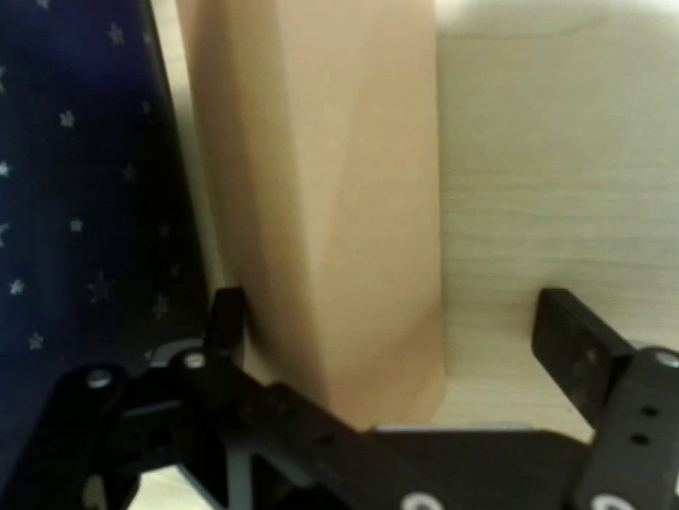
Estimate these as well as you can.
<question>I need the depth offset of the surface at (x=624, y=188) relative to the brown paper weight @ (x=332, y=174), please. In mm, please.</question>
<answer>27 mm</answer>
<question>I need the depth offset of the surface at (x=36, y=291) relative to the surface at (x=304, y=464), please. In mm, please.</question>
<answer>48 mm</answer>
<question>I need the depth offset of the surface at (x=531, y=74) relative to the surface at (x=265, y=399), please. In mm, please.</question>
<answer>47 mm</answer>
